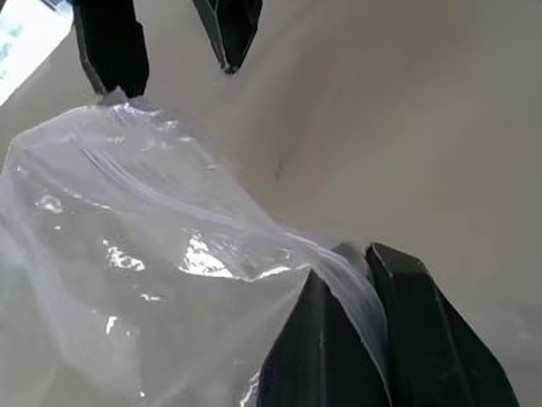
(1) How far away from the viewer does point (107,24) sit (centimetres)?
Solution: 23.8 cm.
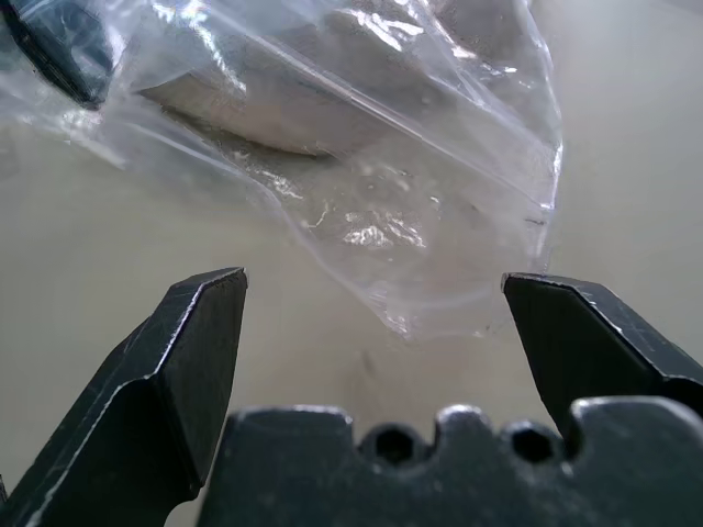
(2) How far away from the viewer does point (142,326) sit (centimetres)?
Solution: 7.1 cm.
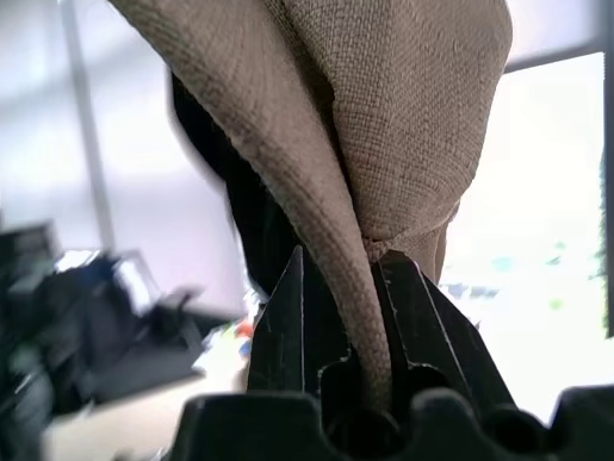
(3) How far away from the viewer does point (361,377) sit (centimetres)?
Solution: 7.1 cm.
